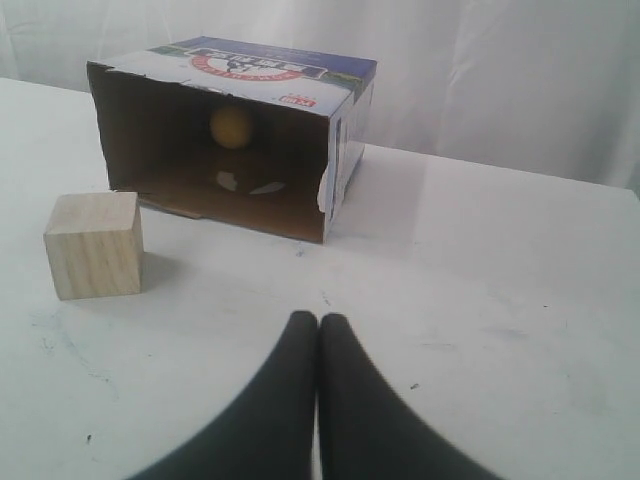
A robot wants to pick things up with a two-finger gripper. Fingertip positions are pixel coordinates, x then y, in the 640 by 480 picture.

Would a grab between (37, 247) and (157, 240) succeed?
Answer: Yes

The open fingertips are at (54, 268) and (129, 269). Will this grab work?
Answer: No

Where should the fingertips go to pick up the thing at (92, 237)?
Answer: [[42, 247], [153, 239]]

